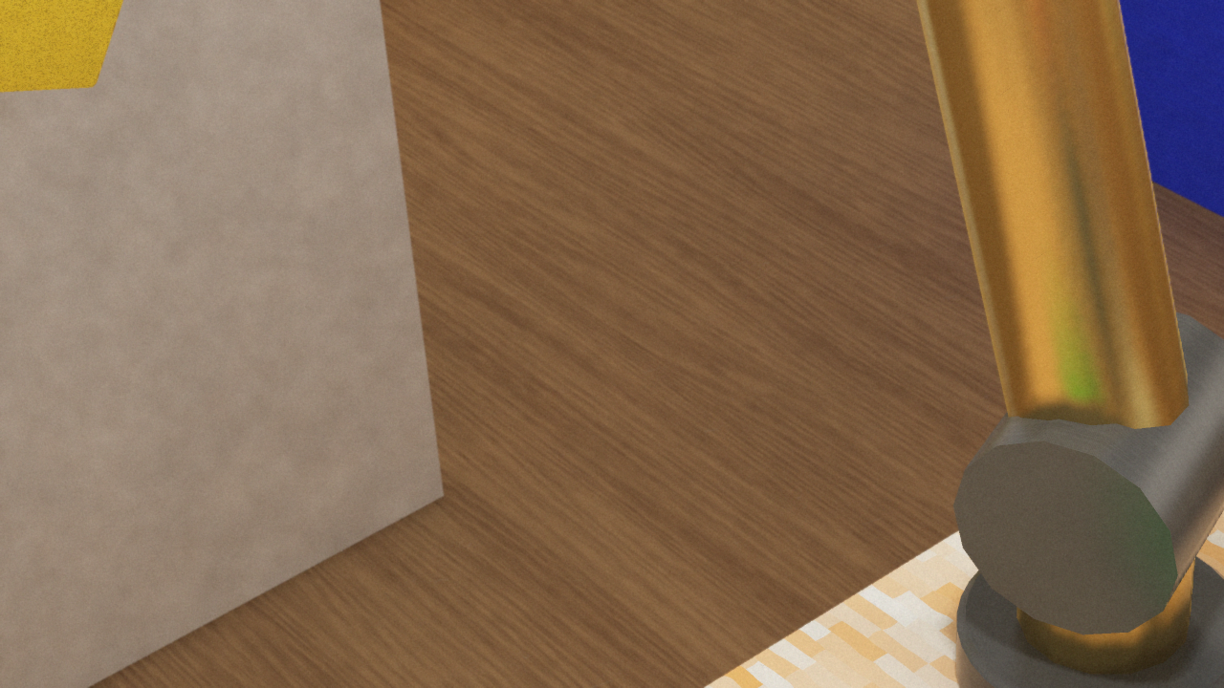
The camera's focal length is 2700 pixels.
[request] Taking 3000 mm as the threshold, is the spot at (1006, 637) beyond it from the camera? Return a boolean.
[reply] False
[request] Taking 2200 mm as the threshold, is the spot at (1011, 517) beyond it from the camera? Return a boolean.
[reply] False
[request] Taking 5000 mm as the threshold, is the spot at (93, 499) beyond it from the camera? Return a boolean.
[reply] False
